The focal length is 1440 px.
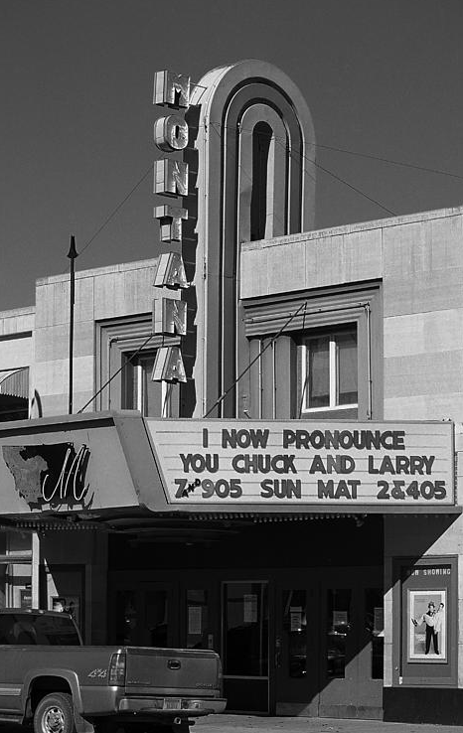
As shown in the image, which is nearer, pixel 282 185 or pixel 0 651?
pixel 0 651

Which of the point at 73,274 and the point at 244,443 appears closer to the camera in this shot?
the point at 244,443

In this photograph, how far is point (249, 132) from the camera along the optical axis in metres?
26.3

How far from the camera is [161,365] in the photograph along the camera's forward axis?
2463 centimetres

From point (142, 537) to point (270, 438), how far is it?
5241 millimetres

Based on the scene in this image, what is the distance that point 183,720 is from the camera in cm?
1900

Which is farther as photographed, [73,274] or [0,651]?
[73,274]

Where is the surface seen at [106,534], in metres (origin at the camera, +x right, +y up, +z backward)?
(-2.42, -3.26, -27.92)

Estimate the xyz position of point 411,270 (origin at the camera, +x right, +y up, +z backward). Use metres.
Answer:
(2.92, 1.55, -23.45)

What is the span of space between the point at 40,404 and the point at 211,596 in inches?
206

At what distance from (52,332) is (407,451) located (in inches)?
349

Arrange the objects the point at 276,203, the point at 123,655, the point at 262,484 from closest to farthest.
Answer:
1. the point at 123,655
2. the point at 262,484
3. the point at 276,203

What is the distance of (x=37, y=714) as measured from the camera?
19.0 m

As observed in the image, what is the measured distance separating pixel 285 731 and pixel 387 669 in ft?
7.12

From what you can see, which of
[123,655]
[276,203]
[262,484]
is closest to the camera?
[123,655]

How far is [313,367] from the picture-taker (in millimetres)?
25081

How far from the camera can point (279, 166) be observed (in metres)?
26.9

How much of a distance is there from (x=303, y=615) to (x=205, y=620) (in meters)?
2.20

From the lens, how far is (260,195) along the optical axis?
26830 mm

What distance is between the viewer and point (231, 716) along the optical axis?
2505 centimetres

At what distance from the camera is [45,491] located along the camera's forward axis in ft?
79.7

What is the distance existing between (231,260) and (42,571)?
7.44m

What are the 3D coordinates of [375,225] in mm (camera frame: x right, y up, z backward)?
(2380, 2331, -24011)
